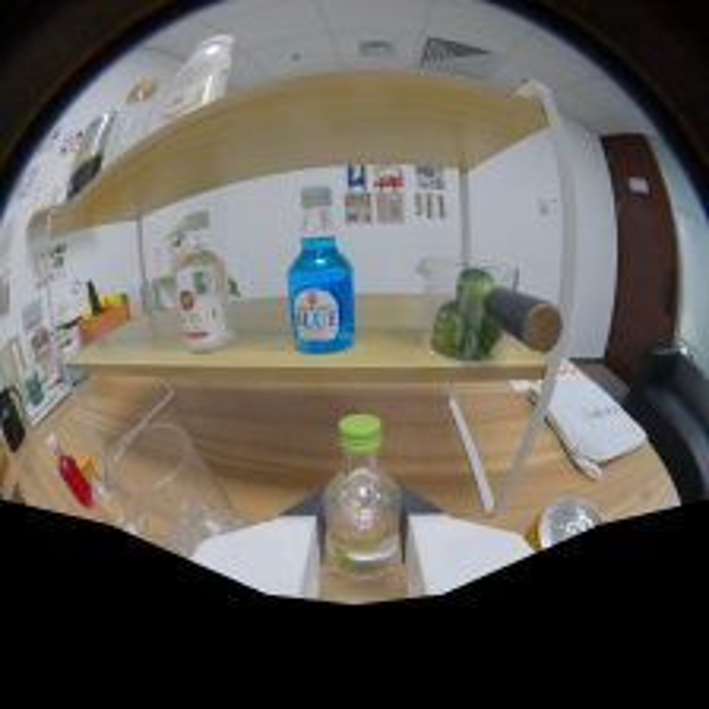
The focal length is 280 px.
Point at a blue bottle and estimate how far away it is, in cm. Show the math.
Location: (321, 283)
Endpoints: (289, 270), (349, 270)
Span in pixels = 349 − 289 = 60 px
True span ≈ 3.4 cm
Depth = focal length × true span ÷ span in pixels = 280 × 3.4 ÷ 60 = 15.9 cm
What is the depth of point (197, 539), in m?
0.104
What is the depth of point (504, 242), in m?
1.708
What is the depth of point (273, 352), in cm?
17.1
